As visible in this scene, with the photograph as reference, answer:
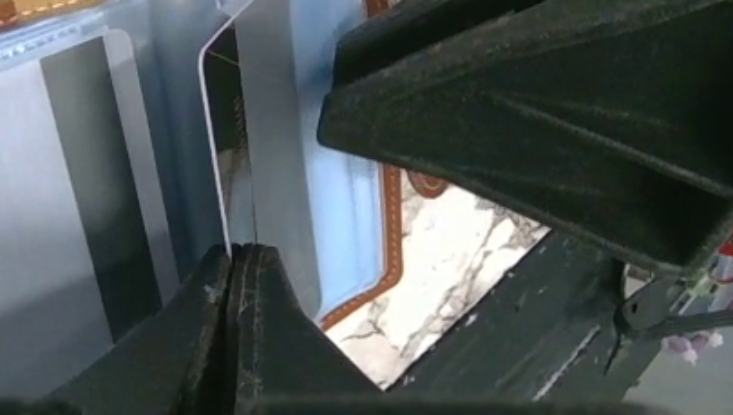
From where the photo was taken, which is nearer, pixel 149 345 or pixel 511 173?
pixel 149 345

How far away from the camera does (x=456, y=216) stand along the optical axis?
0.255 m

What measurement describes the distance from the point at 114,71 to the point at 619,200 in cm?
10.4

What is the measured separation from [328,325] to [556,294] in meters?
0.142

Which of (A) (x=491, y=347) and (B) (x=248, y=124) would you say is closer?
(B) (x=248, y=124)

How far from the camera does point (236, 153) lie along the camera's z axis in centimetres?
15.8

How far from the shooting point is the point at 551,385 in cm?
33.6

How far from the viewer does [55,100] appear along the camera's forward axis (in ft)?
0.428

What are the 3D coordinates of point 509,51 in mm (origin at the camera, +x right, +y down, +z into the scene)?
(25, -28, 144)

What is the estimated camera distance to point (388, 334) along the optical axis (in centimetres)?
24.2

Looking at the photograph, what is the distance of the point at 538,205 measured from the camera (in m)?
0.167

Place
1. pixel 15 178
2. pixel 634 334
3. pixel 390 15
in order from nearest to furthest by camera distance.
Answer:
pixel 15 178
pixel 390 15
pixel 634 334

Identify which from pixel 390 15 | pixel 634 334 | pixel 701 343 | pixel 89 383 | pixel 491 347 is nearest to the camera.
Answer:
pixel 89 383

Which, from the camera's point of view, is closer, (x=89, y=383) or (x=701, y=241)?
(x=89, y=383)

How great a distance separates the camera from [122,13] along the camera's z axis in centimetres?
13.9

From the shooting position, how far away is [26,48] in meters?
0.125

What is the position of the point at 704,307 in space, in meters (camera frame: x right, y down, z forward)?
(0.166, 0.048, 0.411)

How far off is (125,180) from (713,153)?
0.359 feet

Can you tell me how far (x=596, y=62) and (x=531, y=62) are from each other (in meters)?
0.011

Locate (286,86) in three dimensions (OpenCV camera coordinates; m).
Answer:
(-0.018, -0.027, 0.170)

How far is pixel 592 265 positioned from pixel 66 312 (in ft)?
0.825

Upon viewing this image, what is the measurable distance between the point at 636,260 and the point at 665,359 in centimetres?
30.3

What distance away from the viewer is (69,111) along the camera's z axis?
133 mm
